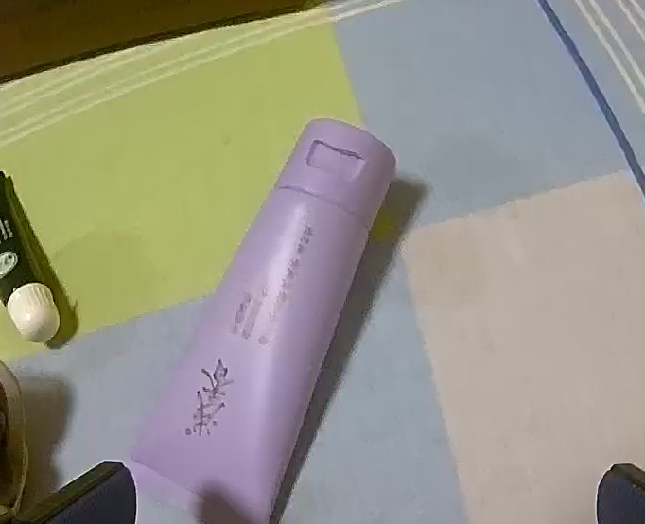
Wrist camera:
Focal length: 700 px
closest to lens, the point at (371,84) or the point at (601,319) = point at (601,319)
the point at (398,358) depth (from camera) (centimeters) = 18.4
3D dist the point at (364,366) to the point at (398,358) (centimeters) = 0.9
lens-to-point at (194,426) distance (centimeters) = 17.6
line length the point at (563,198) to the point at (194,426) (centimeters) = 12.0
depth to the point at (563,198) (centimeters) = 19.5
distance camera to the point at (238,332) (centimeters) = 17.7
distance the point at (601,319) to the point at (238,332) (centimeters) = 9.4
